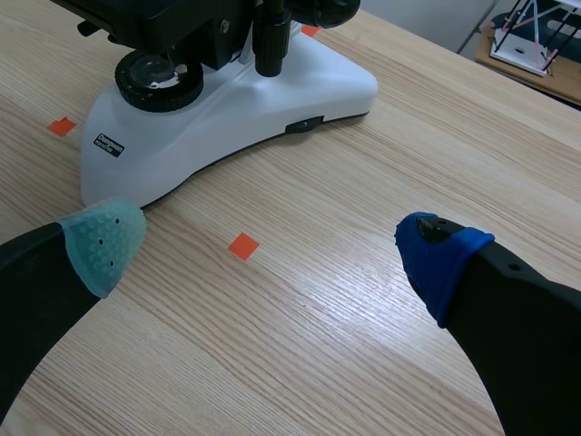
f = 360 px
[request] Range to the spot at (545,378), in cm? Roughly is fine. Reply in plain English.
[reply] The depth of the spot at (545,378) is 7 centimeters.
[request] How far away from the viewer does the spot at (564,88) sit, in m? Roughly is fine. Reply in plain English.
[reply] The z-distance from the camera to the spot at (564,88) is 0.97 meters.
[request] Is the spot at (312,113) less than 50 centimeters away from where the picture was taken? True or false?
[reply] true
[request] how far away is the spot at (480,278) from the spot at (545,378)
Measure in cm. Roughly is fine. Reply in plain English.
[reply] Taking depth into account, the spot at (545,378) and the spot at (480,278) are 2 centimeters apart.
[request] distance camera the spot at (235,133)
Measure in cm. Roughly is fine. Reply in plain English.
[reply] Measured from the camera, the spot at (235,133) is 31 centimeters away.
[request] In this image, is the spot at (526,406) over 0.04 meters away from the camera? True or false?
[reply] true
